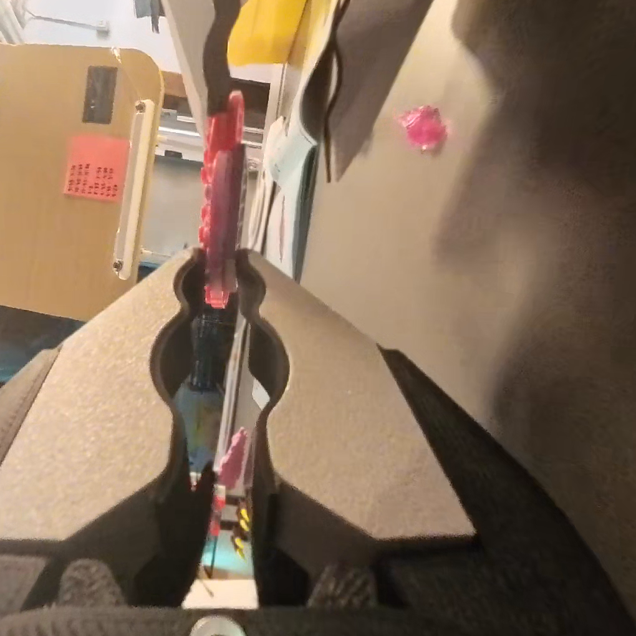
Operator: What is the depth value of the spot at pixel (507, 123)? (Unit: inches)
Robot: 5.2 inches
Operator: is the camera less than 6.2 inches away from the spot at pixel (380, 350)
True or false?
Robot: true
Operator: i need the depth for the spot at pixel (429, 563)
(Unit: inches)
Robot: 2.6 inches
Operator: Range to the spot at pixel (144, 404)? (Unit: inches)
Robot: 3.1 inches
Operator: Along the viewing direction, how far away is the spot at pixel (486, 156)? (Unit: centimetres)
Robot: 14.0 centimetres
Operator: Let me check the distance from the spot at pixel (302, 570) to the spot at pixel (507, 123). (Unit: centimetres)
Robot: 15.7 centimetres
